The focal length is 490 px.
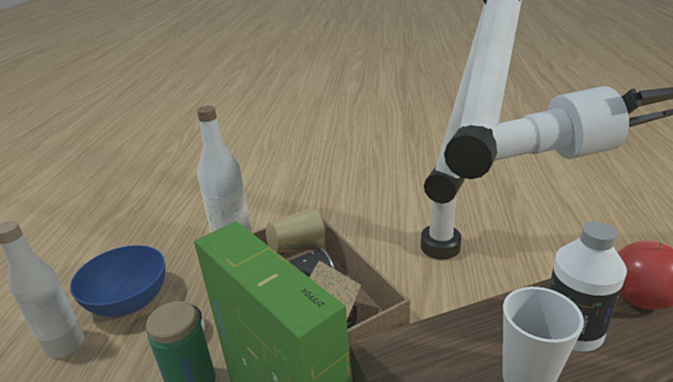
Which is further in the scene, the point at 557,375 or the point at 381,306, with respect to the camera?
the point at 381,306

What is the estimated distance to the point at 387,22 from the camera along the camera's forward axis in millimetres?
2562

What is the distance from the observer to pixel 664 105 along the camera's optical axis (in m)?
1.466

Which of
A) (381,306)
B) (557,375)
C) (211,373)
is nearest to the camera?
(557,375)

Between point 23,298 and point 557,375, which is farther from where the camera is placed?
point 23,298

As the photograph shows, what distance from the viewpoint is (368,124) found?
1.461m

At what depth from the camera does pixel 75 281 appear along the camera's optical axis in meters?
0.835

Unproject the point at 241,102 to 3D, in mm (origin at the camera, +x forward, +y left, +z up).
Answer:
(1678, 326, 303)

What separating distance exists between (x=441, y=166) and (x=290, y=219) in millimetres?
275

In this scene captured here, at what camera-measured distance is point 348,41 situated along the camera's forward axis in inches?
89.83

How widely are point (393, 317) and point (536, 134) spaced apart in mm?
330

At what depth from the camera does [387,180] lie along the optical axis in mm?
1176

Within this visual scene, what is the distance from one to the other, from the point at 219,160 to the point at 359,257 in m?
0.291

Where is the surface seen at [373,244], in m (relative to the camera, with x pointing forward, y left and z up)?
(0.968, -0.074, -0.106)

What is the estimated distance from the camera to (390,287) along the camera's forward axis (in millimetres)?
759

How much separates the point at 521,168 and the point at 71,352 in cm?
101.4

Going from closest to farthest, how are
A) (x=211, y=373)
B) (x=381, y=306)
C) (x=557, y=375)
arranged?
(x=557, y=375) → (x=211, y=373) → (x=381, y=306)

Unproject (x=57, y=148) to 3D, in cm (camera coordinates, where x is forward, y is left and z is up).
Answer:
(144.2, 82.0, 12.6)

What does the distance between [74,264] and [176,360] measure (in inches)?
18.08

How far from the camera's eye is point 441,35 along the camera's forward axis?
228.6cm

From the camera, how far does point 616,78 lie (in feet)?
5.513

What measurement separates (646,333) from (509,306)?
0.189 meters
